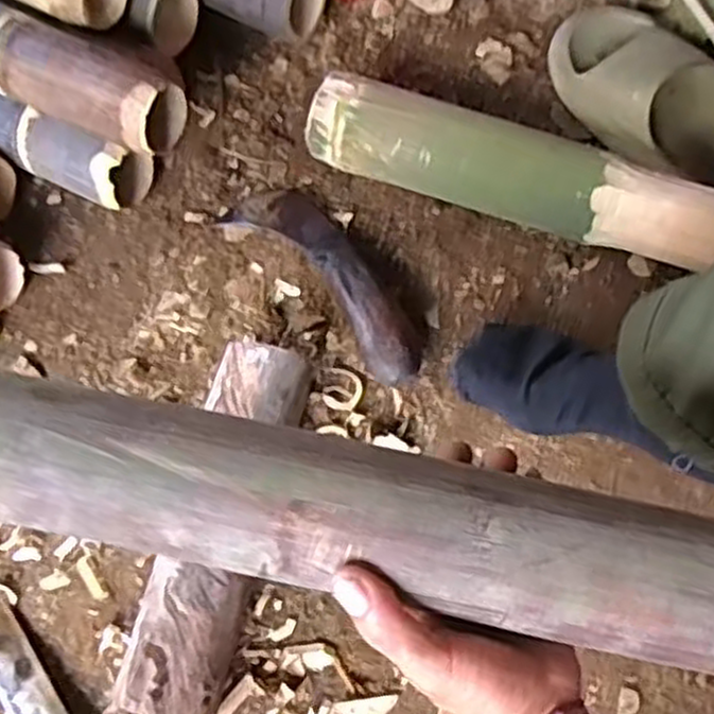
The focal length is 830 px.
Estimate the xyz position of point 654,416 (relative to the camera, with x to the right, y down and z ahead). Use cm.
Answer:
(18.8, 4.0, 51.4)

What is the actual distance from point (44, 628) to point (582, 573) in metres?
0.442

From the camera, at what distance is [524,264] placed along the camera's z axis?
686mm

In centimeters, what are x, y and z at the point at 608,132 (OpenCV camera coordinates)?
(21.2, -18.4, 70.8)

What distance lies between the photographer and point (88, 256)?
0.717 m

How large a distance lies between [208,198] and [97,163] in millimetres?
95

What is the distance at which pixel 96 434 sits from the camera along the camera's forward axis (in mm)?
360

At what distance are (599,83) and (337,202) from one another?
23.8cm

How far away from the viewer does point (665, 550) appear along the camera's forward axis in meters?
0.345

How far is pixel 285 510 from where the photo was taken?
0.348 meters

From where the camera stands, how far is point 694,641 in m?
0.339

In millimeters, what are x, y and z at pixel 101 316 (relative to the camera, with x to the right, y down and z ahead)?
(-209, -29, 698)

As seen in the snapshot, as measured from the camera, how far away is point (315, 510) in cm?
34.8

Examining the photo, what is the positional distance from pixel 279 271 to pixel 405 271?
0.105 m

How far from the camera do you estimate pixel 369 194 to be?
722 millimetres

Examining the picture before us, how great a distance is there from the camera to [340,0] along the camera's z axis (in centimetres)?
78.8
